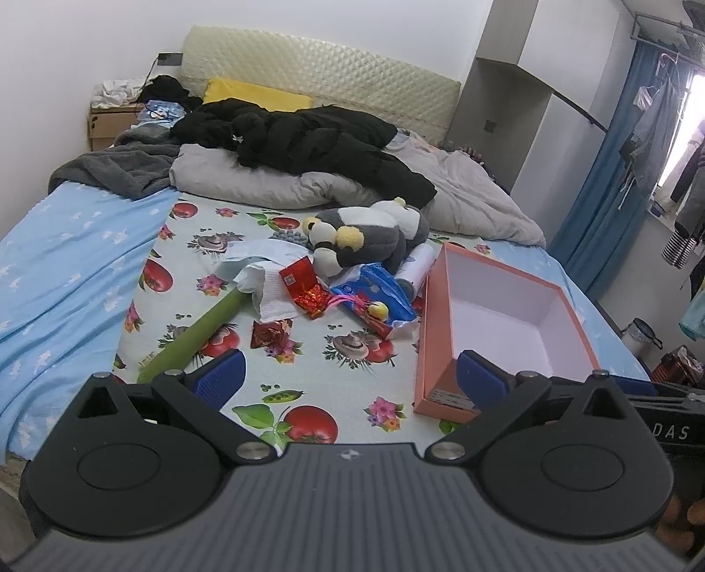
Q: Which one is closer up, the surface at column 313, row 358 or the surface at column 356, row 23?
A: surface at column 313, row 358
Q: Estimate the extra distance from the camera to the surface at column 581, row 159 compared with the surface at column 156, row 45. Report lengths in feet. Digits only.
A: 1.7
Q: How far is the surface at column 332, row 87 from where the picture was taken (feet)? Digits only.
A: 5.9
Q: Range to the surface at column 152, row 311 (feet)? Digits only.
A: 1.4
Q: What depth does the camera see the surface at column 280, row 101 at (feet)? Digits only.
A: 5.4
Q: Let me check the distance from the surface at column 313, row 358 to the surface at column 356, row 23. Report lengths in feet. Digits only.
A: 6.8
